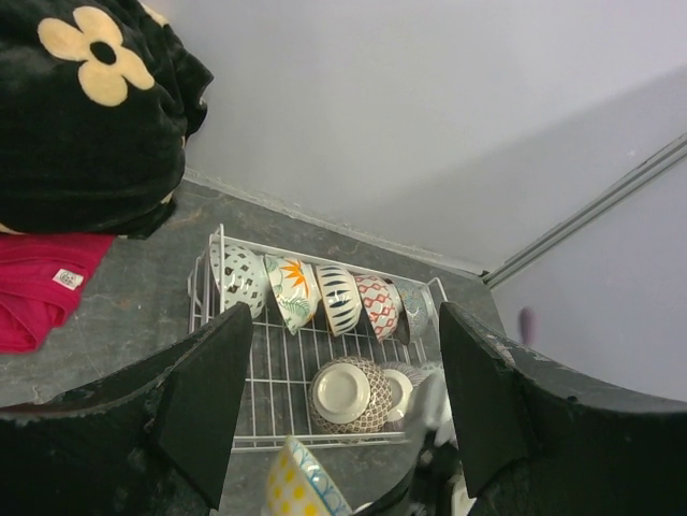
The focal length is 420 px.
sensor-to-spot at pixel (275, 43) distance: 0.572 m.
farthest of the spot at pixel (190, 235) and the spot at pixel (485, 466): The spot at pixel (190, 235).
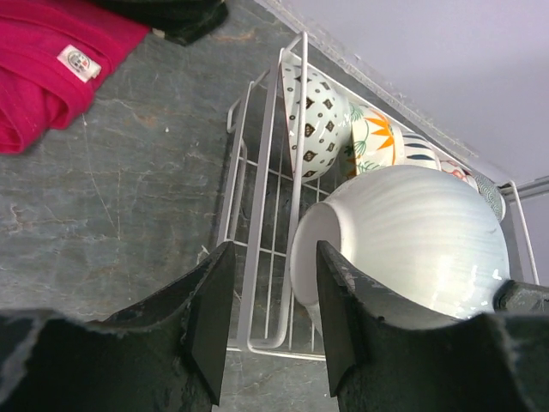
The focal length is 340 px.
sensor-to-spot at pixel (436, 283) distance: 0.135 m.
farthest of the spot at pixel (154, 366) and the spot at pixel (527, 219): The spot at pixel (527, 219).
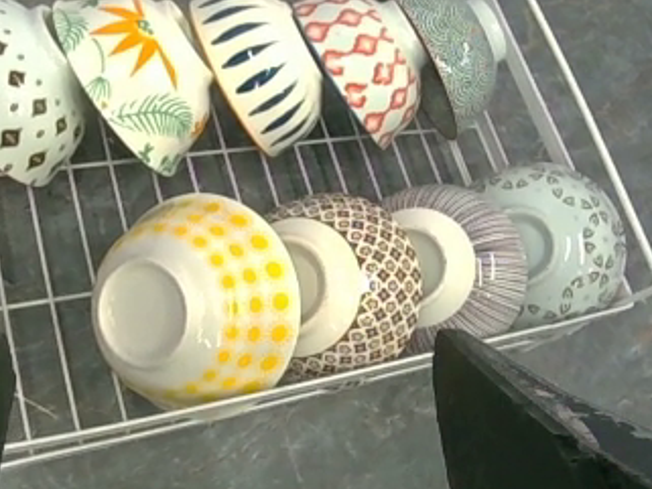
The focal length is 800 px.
sensor-to-spot at pixel (163, 216) distance: 0.402 m.
farthest of the spot at pixel (240, 163) and the spot at pixel (41, 360): The spot at pixel (240, 163).
